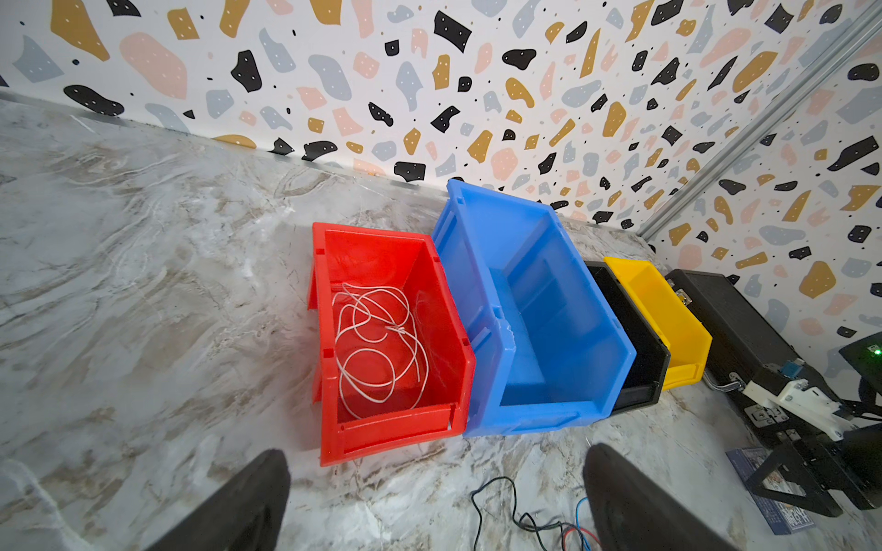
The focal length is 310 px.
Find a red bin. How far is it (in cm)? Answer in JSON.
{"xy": [359, 257], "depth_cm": 31.3}
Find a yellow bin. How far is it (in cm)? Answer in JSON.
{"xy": [684, 335], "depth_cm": 45.4}
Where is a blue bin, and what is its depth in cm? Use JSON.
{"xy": [552, 347], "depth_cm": 36.6}
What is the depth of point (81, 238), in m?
0.267
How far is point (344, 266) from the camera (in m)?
0.315
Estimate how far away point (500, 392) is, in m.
0.241
